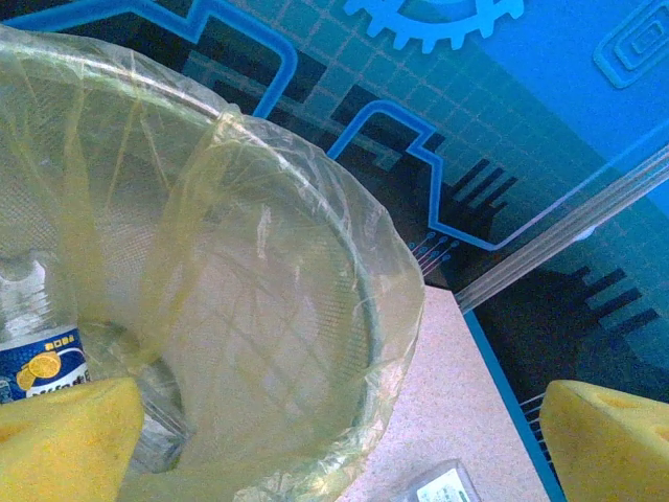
Along the gripper's pointing direction, how far is the fingertip plane from the white-capped bottle?
Answer: I'd say 13.7 centimeters.
Give the horizontal offset in the image from the fingertips to the white-capped bottle.
Answer: It comes to 20.0 centimeters left.
